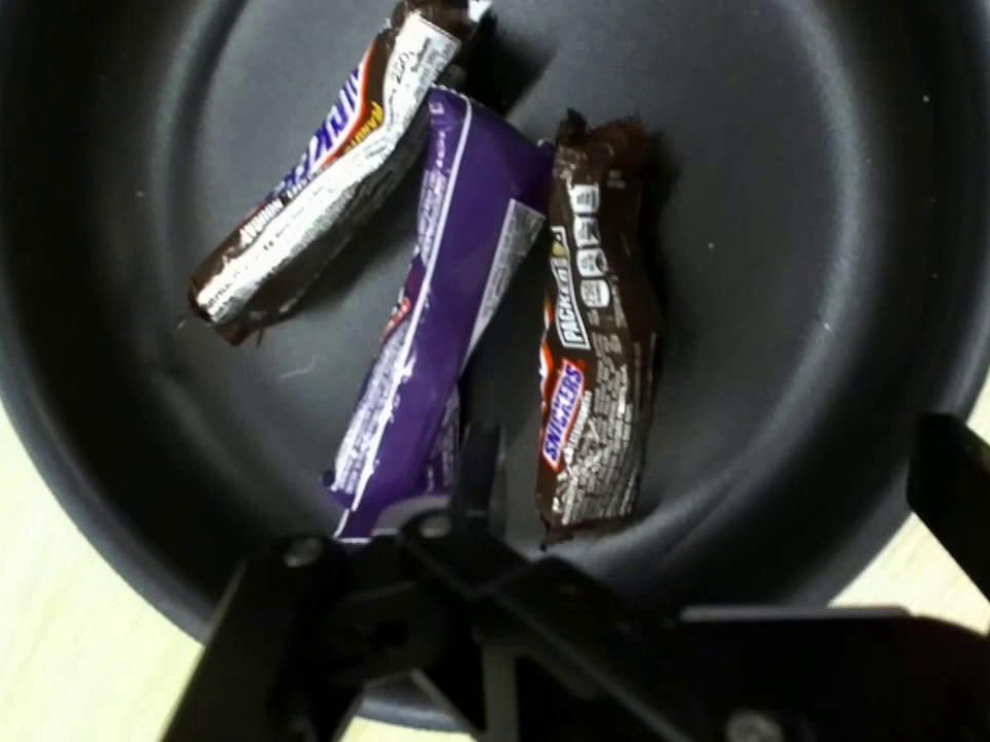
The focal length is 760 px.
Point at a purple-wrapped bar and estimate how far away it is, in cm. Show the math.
Location: (489, 168)
Edges: (390, 506), (498, 117)
Apparent span = √((498 − 390)² + (506 − 117)²) = 404 px
Actual span ≈ 12.0 cm
Distance from the camera = focal length × actual span / apparent span = 760 × 12.0 / 404 = 22.6 cm
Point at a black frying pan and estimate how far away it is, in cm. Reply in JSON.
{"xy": [832, 106], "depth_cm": 21.1}
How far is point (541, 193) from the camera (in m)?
0.22
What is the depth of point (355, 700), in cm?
11.2
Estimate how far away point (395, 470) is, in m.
0.23
